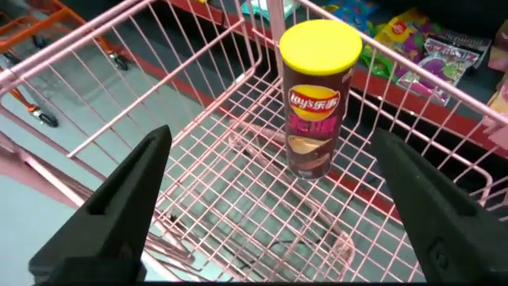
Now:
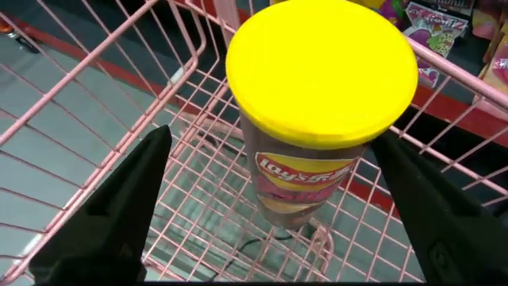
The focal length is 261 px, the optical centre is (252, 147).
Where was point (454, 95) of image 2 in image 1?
[467, 115]
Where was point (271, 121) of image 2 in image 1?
[295, 64]
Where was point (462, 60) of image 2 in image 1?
[474, 86]
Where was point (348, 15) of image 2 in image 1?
[336, 27]
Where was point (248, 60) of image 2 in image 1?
[289, 43]
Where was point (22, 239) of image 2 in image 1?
hidden
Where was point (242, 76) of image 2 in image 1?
[286, 48]
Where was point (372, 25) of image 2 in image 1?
[346, 31]
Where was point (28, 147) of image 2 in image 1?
[107, 142]
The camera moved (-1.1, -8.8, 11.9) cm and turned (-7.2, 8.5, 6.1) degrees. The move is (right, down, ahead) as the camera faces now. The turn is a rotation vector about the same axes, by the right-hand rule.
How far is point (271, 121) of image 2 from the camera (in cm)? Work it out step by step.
In image 1: (295, 64)
Lens distortion: small
Corrected for the turn = (295, 64) rotated by (7.2, -8.5, -6.1) degrees = (246, 25)
Shift in y = 25 - 121 = -96 px
Pixels from centre = 25 - 147 = -122 px
Depth = (focal length * move down - pixels from centre * move ahead) / shift = (261 * (-8.8) - (-122) * 11.9) / (-96) = (-2296.8 - (-1451.8)) / (-96) = -845 / (-96) = 8.8 cm
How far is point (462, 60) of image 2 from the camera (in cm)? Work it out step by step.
In image 1: (474, 86)
Lens distortion: small
Corrected for the turn = (474, 86) rotated by (7.2, -8.5, -6.1) degrees = (413, 38)
Shift in x = 413 - 462 = -49 px
Pixels from centre = 413 - 252 = 161 px
Depth = (focal length * move right - pixels from centre * move ahead) / shift = (261 * (-1.1) - 161 * 11.9) / (-49) = (-287.1 - 1915.9) / (-49) = -2203 / (-49) = 45.0 cm
